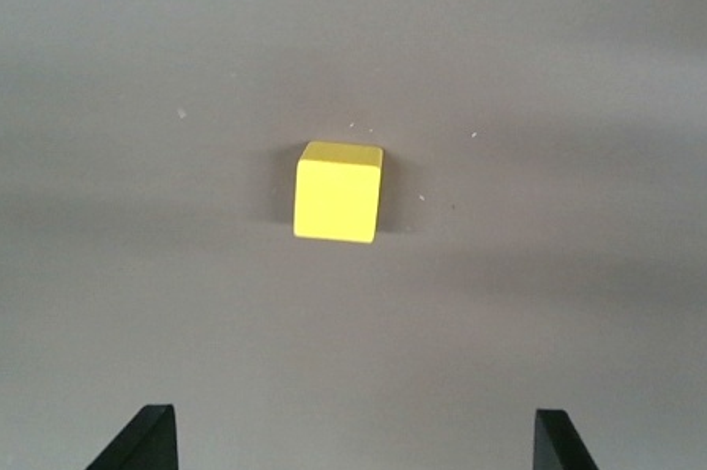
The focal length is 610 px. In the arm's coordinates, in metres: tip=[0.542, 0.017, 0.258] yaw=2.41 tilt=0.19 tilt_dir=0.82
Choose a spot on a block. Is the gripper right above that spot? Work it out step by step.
Block: pixel (336, 193)
Going straight down, the gripper lands at: (380, 194)
Error right in the picture: about -0.027 m
Error up in the picture: about 0.001 m
Picture right, in the arm's axes = (cos(yaw), sin(yaw)) = (cos(2.41), sin(2.41)) = (-0.744, 0.668)
Picture up, in the arm's axes = (-sin(yaw), cos(yaw)) = (-0.668, -0.744)
Move = error right * picture right + error up * picture up = -0.027 * (-0.744, 0.668) + 0.001 * (-0.668, -0.744) = (0.019, -0.019) m
Goal = tip + move = (0.542, 0.017) + (0.019, -0.019) = (0.561, -0.002) m
Length of the move = sqrt(0.019^2 + (-0.019)^2) = 0.027 m
Lined up (within 0.02 m)? 0.027 >= 0.02, so no
